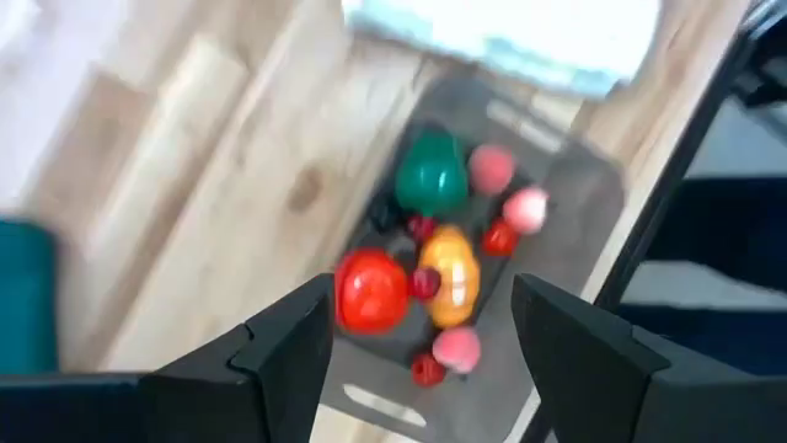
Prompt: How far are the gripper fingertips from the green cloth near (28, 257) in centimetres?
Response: I'd put it at 26.8 centimeters.

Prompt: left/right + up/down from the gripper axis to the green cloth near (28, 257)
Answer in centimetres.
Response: The gripper should go 23.5 centimeters left and 4.5 centimeters down.

